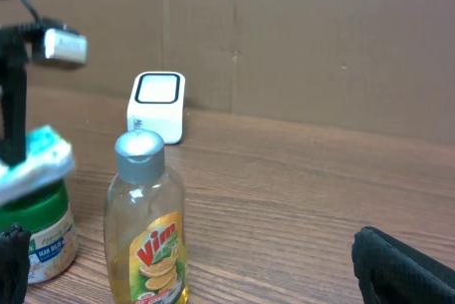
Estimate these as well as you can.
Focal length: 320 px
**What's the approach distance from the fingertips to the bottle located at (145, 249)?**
~0.093 m

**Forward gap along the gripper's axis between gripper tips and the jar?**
~0.138 m

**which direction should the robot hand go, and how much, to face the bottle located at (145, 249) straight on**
0.037 m to the left, 0.099 m down

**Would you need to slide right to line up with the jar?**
no

